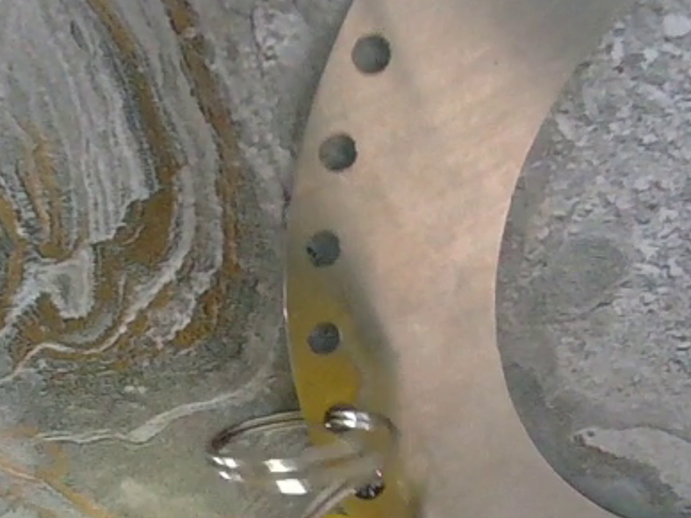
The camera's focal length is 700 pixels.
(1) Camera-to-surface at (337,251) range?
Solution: approx. 8.6 centimetres
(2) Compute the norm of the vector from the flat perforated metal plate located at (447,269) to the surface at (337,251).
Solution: approx. 1.5 centimetres
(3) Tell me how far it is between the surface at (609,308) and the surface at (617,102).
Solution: approx. 2.7 centimetres
